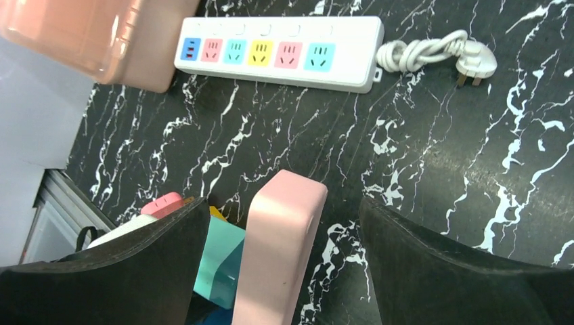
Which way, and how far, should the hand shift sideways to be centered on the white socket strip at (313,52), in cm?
3.6 centimetres right.
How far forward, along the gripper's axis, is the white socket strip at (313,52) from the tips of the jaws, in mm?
241 millimetres.
